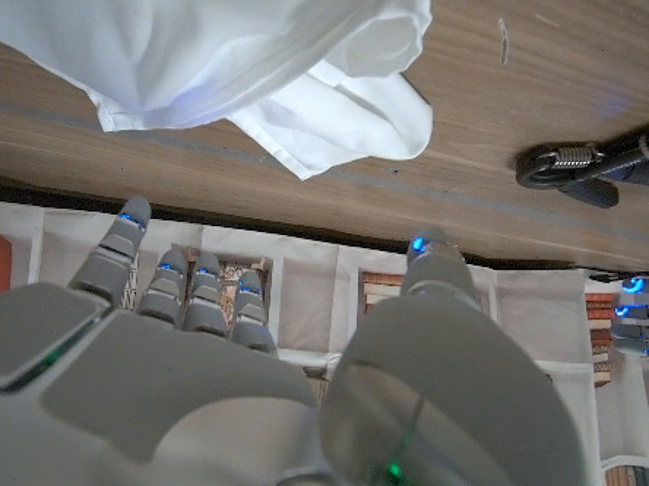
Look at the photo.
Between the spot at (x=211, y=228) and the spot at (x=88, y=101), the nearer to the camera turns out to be the spot at (x=88, y=101).
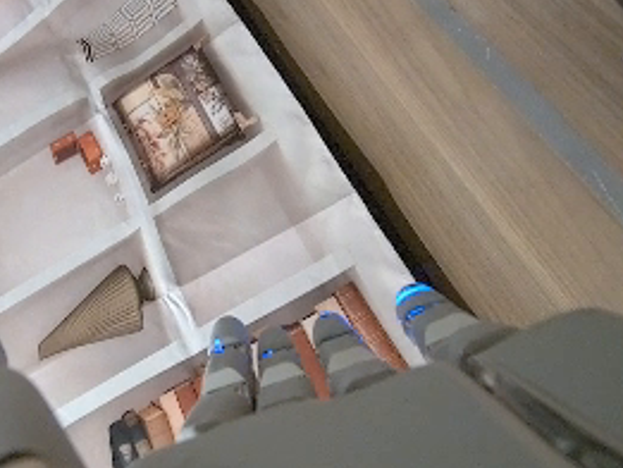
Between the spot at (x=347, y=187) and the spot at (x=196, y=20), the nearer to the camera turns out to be the spot at (x=347, y=187).
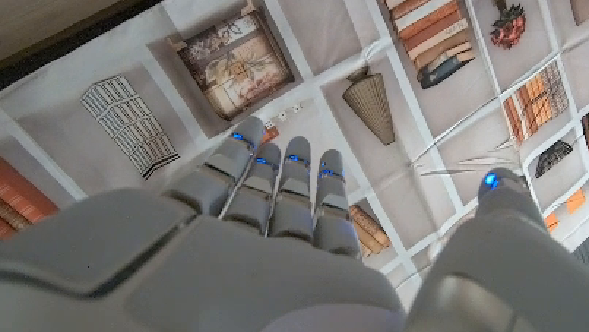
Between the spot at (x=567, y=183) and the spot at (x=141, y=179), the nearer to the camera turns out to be the spot at (x=141, y=179).
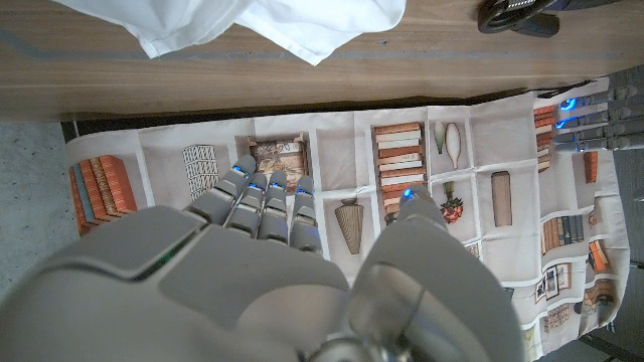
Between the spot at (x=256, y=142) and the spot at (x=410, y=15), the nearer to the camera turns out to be the spot at (x=410, y=15).
